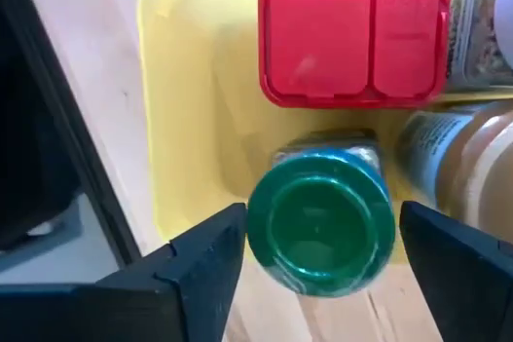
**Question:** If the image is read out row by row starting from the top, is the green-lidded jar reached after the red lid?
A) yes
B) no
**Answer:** A

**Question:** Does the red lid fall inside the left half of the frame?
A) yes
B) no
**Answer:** B

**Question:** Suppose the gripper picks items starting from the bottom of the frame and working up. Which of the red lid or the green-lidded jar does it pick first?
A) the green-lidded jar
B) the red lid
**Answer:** A

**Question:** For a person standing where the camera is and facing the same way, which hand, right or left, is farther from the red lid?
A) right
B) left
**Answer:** B

